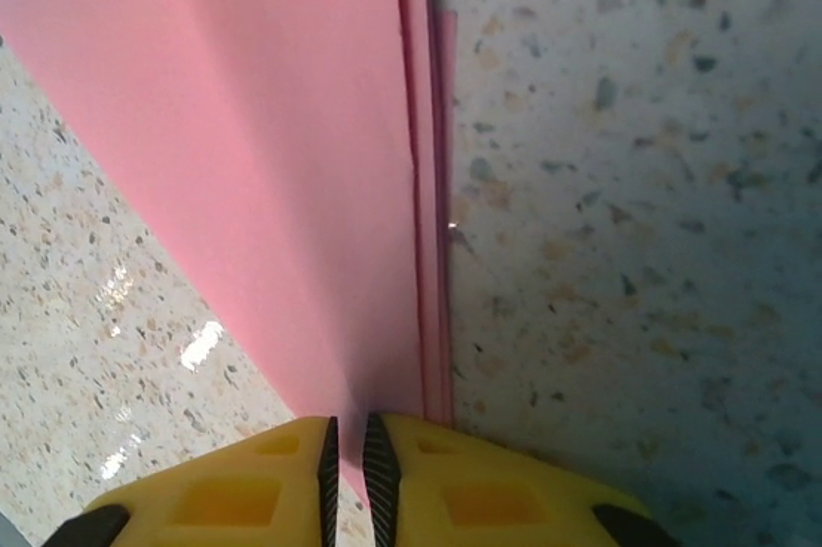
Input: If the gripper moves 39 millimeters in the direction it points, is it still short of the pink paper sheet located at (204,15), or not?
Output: no
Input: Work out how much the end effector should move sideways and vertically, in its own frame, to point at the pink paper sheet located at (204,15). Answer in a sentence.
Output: In gripper coordinates, pointing the fingers straight at the pink paper sheet located at (204,15) calls for a shift of 0.9 inches left and 2.5 inches up.
